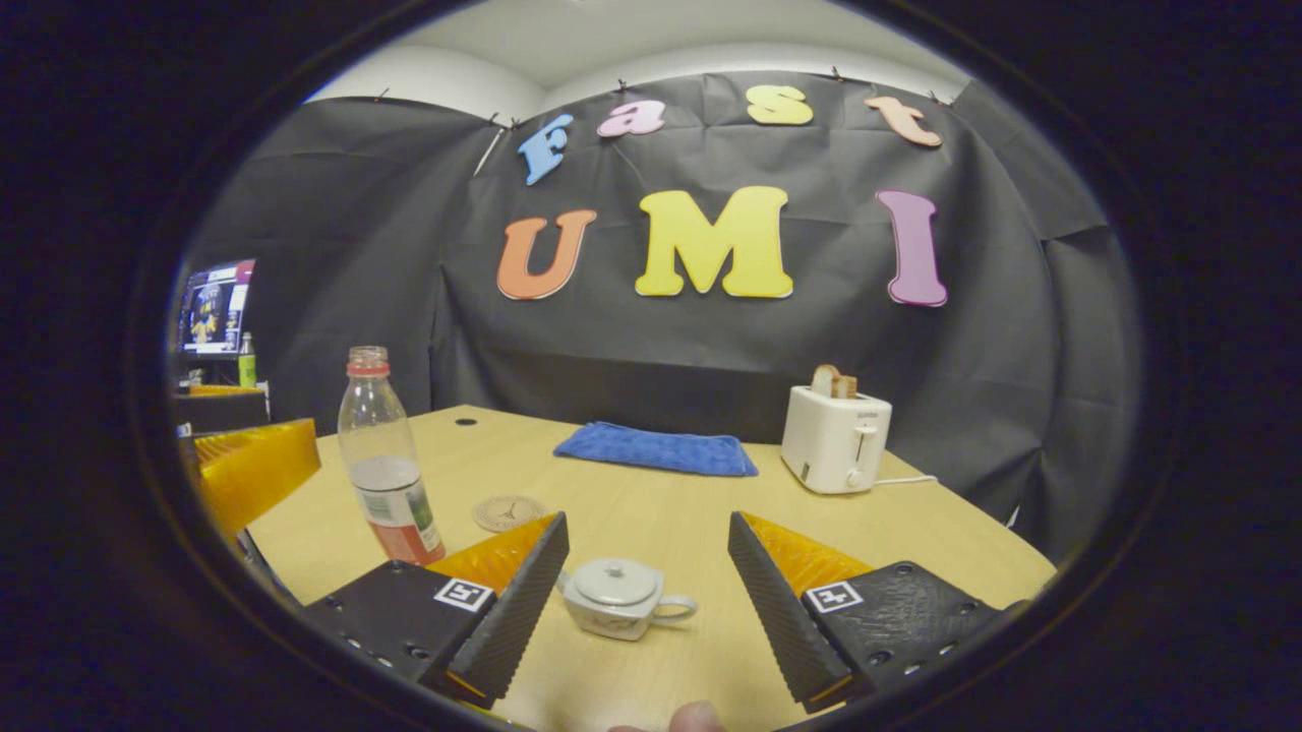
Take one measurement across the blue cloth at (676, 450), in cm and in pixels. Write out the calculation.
Real size: about 35.6 cm
Edge pixels: (567, 439), (750, 459)
Apparent size = sqrt((750 - 567)^2 + (459 - 439)^2) = 184 px
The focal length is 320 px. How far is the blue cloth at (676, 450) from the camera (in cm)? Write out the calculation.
Depth = focal length * real size / apparent size = 320 * 35.6 / 184 = 61.9 cm
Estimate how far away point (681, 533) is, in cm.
34.4
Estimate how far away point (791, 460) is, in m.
0.540
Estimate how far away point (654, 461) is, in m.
0.551
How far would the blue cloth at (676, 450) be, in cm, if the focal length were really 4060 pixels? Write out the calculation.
Depth = focal length * real size / apparent size = 4060 * 35.6 / 184 = 785.5 cm
